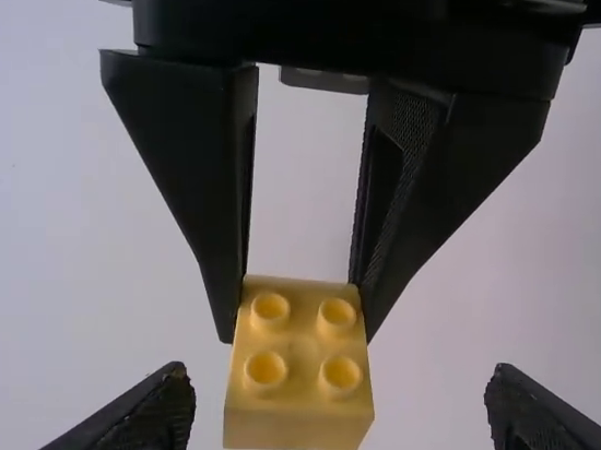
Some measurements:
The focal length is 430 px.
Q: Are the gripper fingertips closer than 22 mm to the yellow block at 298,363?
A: yes
